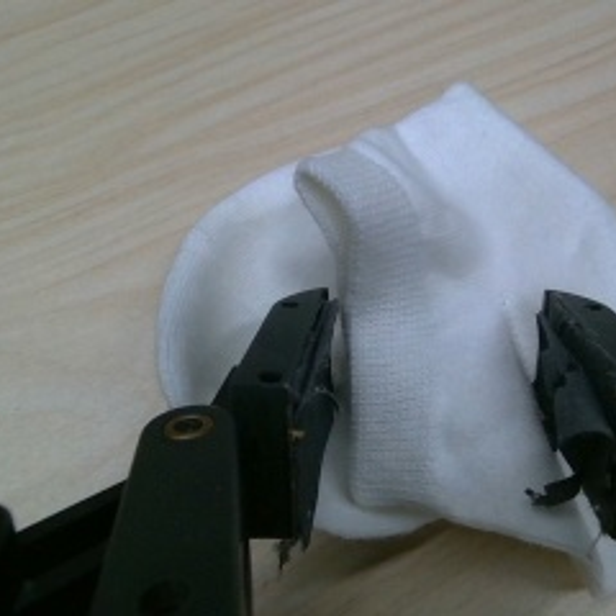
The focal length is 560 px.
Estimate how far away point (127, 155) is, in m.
0.132
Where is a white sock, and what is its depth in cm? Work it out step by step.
Position in the image: (468, 186)
Edge pixels: (317, 523), (592, 191)
Span in the image = √((592 - 317)² + (523 - 191)²) = 431 px
True span ≈ 8.3 cm
Distance from the camera = focal length × true span / span in the image = 560 × 8.3 / 431 = 10.8 cm
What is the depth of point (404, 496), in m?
0.086
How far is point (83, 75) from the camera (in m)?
0.142
